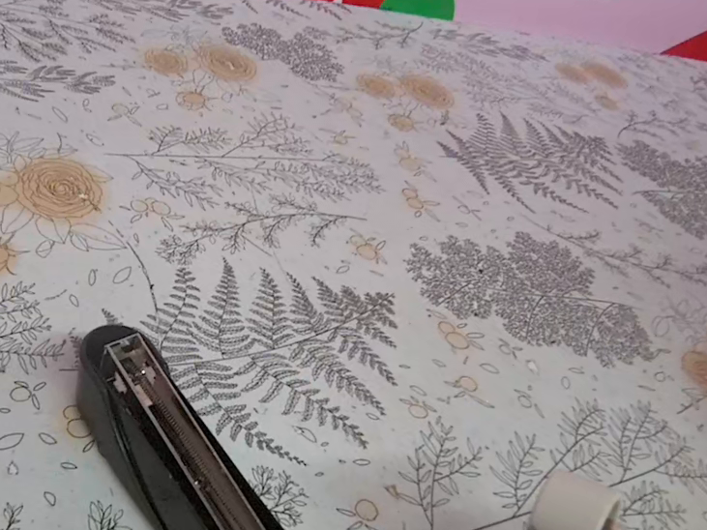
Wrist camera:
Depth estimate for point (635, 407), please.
34.2 centimeters

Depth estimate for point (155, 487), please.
18.9 centimeters

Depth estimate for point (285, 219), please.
33.7 centimeters

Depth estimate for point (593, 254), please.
42.7 centimeters

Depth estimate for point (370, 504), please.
23.8 centimeters

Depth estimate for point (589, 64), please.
66.0 centimeters

